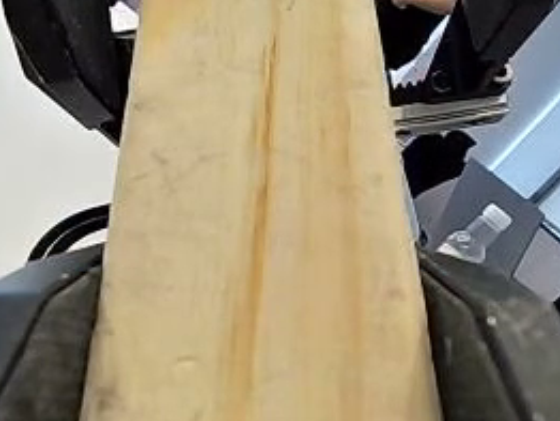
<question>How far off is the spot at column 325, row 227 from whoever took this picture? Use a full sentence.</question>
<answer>The estimated depth of the spot at column 325, row 227 from the camera is 8.5 centimeters.</answer>
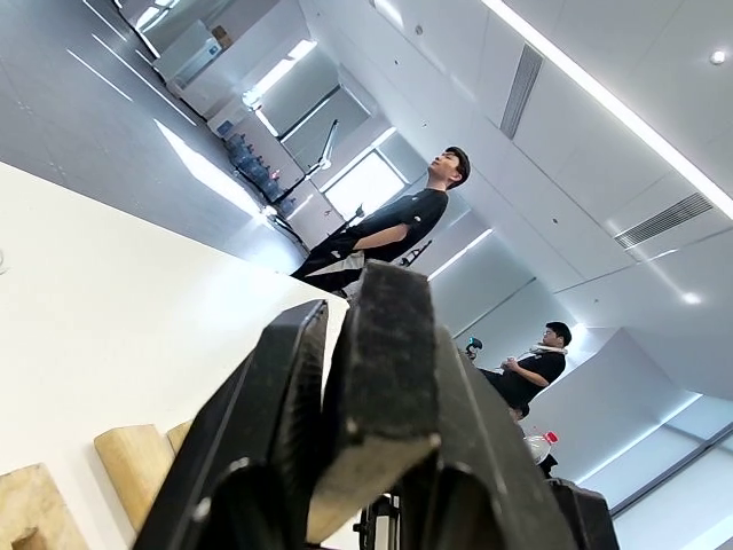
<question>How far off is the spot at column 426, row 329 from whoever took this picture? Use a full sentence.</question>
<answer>The estimated depth of the spot at column 426, row 329 from the camera is 6.5 centimeters.</answer>
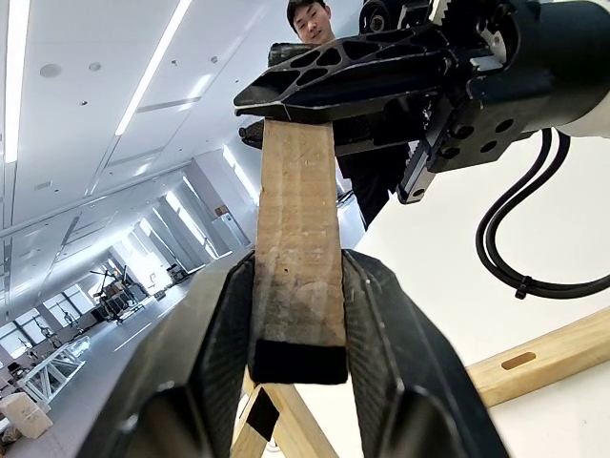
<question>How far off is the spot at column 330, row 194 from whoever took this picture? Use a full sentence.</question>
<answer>The estimated depth of the spot at column 330, row 194 from the camera is 10.4 centimeters.</answer>
